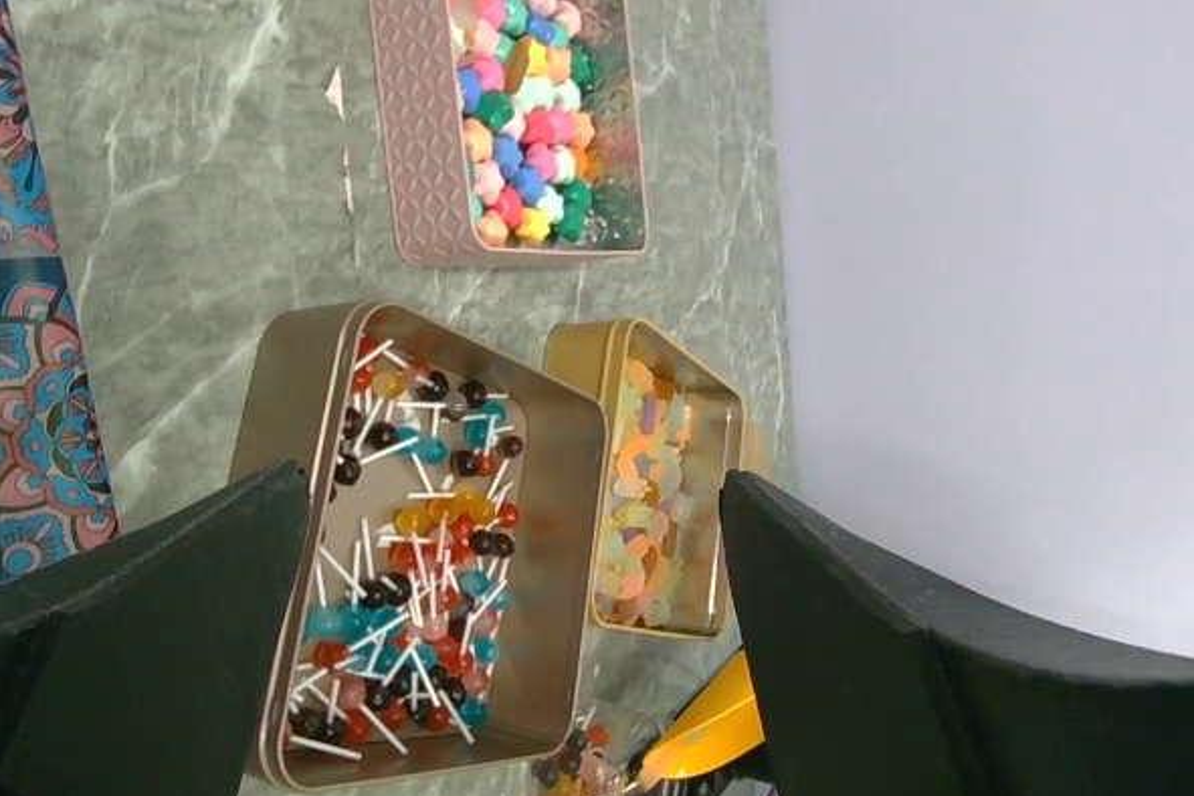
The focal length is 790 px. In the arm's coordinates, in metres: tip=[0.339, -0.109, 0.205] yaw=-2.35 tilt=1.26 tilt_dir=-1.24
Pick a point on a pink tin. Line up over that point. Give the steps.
Pink tin: at (409, 126)
Going straight down, the gripper lands at: (73, 485)
Gap right in the image ≈ 0.129 m
Gap up in the image ≈ 0.172 m
Image right, in the arm's axes = (cos(yaw), sin(yaw)) = (cos(-2.35), sin(-2.35)) = (-0.703, -0.711)
Image up, in the arm's axes = (-sin(yaw), cos(yaw)) = (0.711, -0.703)
Move = gap right · image right + gap up · image up = 0.129 · (-0.703, -0.711) + 0.172 · (0.711, -0.703) = (0.032, -0.213) m
New position = tip + move = (0.339, -0.109) + (0.032, -0.213) = (0.371, -0.322) m
Distance to move = √(0.032² + (-0.213)²) = 0.215 m
Lined up to begin with (within 0.02 m)? 0.215 ≥ 0.02, so no
